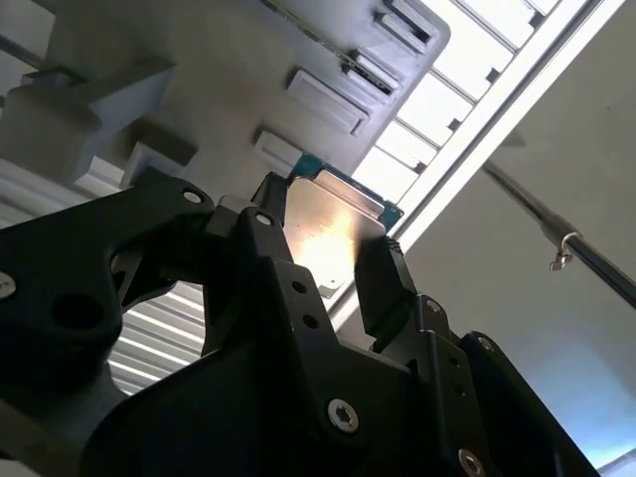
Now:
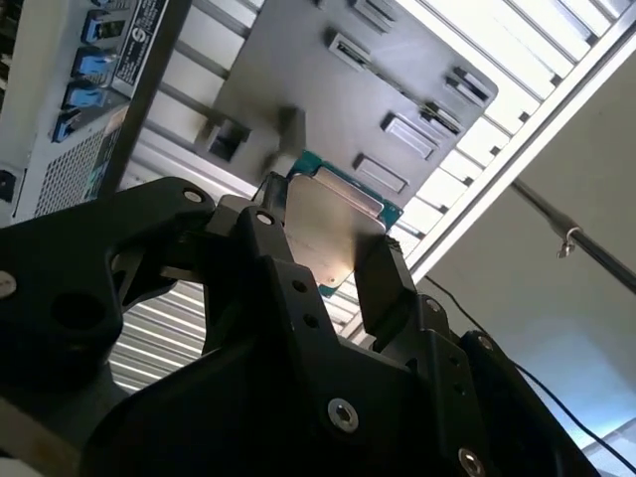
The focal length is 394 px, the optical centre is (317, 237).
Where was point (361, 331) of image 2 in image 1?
hidden
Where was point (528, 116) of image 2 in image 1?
[497, 74]
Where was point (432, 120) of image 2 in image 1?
[351, 72]
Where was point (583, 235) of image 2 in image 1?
[581, 240]
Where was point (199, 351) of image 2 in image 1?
hidden
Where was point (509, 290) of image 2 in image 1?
[507, 302]
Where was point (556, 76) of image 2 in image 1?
[536, 13]
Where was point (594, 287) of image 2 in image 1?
[601, 300]
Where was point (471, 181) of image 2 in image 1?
[423, 167]
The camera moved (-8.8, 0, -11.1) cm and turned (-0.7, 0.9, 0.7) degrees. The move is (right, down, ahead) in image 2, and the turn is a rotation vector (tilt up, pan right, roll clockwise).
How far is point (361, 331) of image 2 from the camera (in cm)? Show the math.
Same point in image 1: hidden, so can't triangulate
Depth by eye ~ 52.7 cm
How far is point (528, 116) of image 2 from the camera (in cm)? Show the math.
Same point in image 1: (497, 74)
Lens distortion: small
Without the rotation = (497, 74) rotated by (0.7, -0.9, -0.7) degrees = (488, 67)
Disparity in y = 67 - 116 = -49 px
Pixels from centre = 67 - 237 = -170 px
Depth = (focal length * move down - pixels from centre * move ahead) / disparity = (394 * 0 - (-170) * (-11.1)) / (-49) = (0 - 1887) / (-49) = -1887 / (-49) = 38.5 cm
